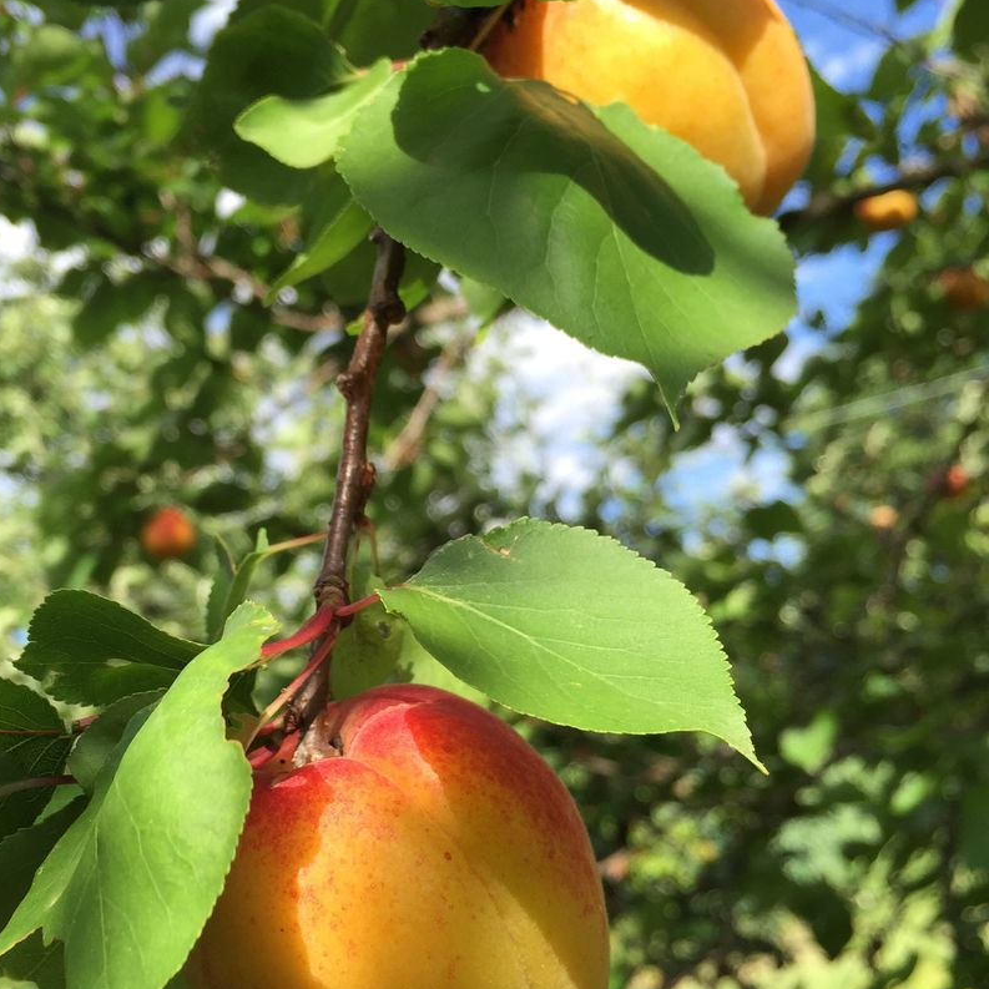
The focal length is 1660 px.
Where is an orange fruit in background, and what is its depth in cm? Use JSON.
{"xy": [680, 65], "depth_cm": 24.6}
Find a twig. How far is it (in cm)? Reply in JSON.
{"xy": [349, 468], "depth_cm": 22.4}
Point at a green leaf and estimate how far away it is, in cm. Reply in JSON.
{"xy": [140, 887], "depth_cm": 17.5}
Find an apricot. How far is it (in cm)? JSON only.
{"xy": [408, 923], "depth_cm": 19.8}
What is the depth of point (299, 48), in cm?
26.8
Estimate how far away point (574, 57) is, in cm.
24.6
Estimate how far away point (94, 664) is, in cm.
21.5
